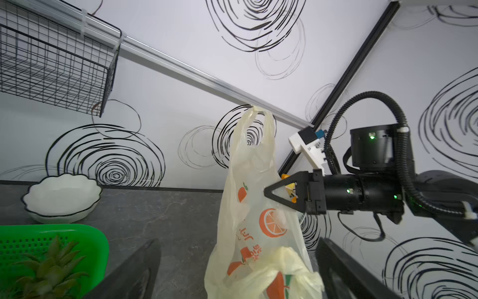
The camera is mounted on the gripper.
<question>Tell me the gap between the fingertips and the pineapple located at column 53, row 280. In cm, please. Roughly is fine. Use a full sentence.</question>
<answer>The pineapple located at column 53, row 280 is located 37 cm from the end effector's fingertips.</answer>
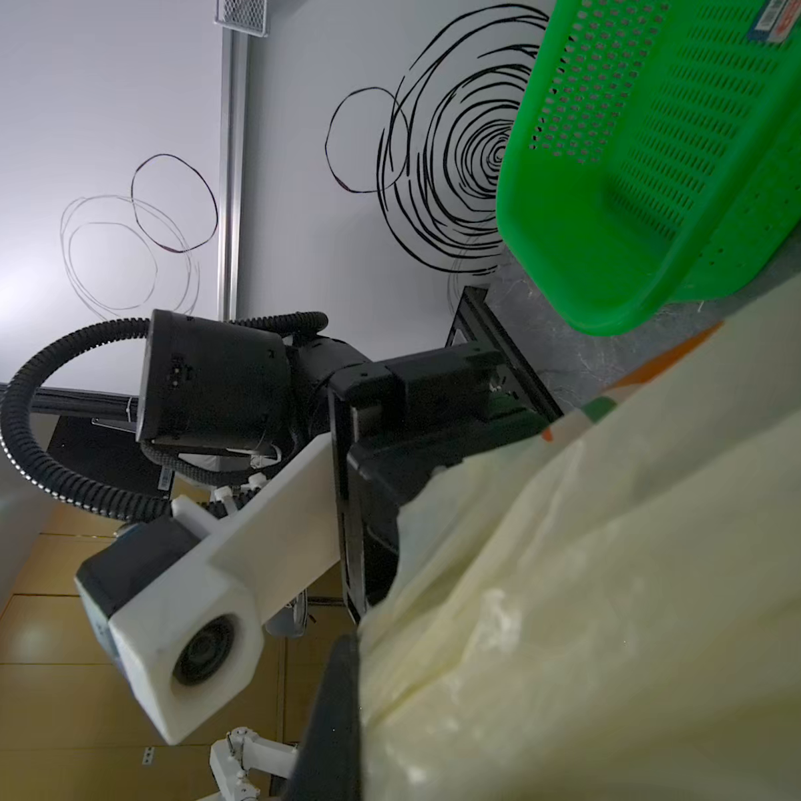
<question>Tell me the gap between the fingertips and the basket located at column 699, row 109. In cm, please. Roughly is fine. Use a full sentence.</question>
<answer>The basket located at column 699, row 109 is located 44 cm from the end effector's fingertips.</answer>
